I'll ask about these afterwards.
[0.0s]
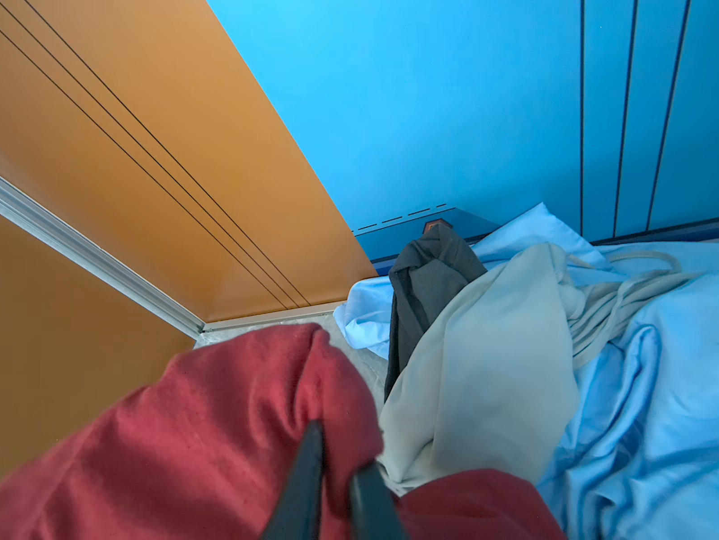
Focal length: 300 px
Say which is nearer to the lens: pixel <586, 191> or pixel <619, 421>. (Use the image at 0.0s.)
pixel <619, 421>

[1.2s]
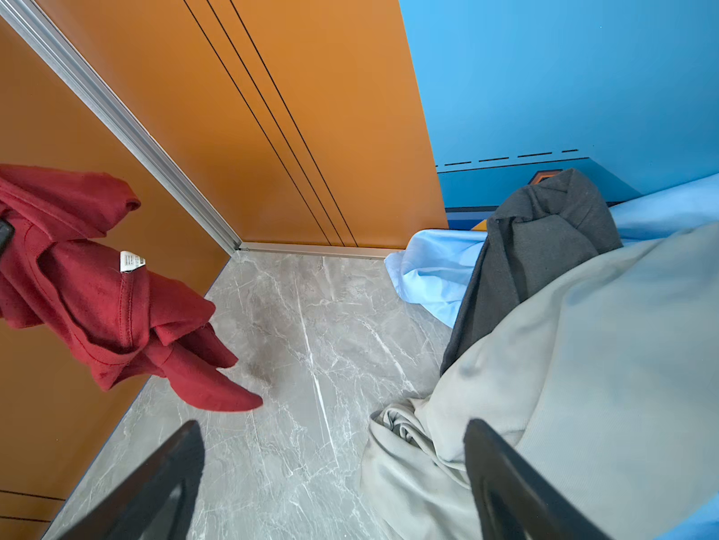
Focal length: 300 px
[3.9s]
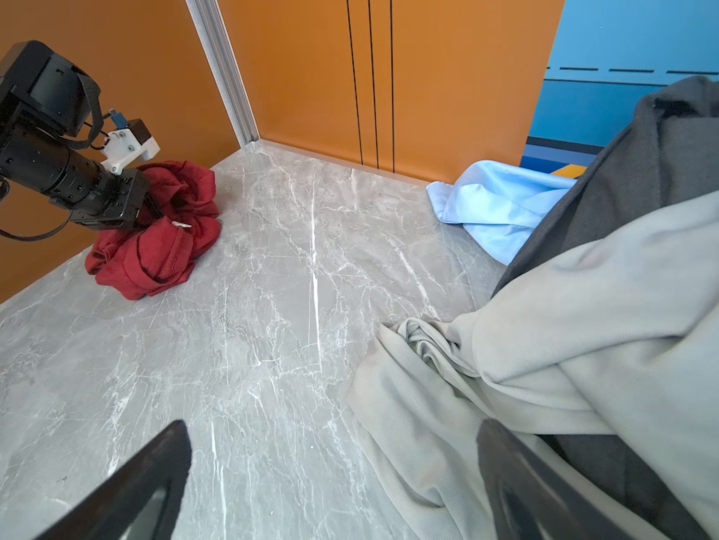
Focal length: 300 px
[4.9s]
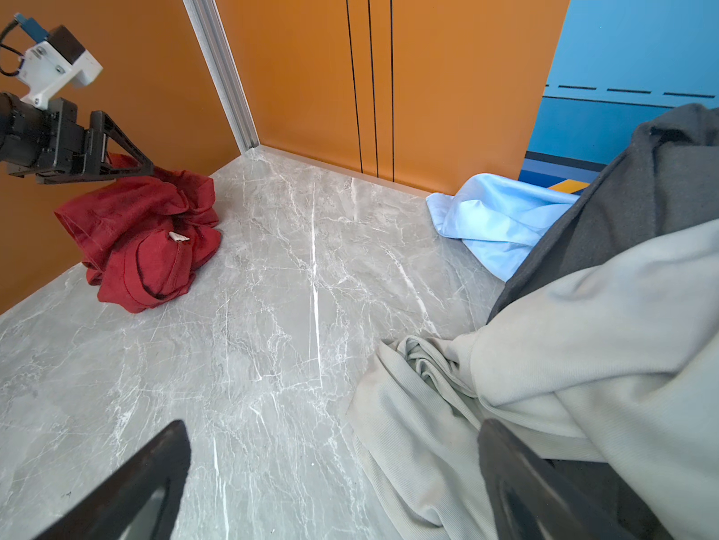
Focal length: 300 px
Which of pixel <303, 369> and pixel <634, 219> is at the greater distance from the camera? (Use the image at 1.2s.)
pixel <303, 369>

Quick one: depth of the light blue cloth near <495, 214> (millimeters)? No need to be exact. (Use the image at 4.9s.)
356

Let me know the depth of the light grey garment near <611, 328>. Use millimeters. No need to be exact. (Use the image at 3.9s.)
175

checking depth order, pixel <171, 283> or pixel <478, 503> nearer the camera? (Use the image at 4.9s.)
pixel <478, 503>

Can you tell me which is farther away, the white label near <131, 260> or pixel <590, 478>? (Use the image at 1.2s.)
white label near <131, 260>

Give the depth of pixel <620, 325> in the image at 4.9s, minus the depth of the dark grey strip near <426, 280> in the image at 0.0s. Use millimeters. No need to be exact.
-212

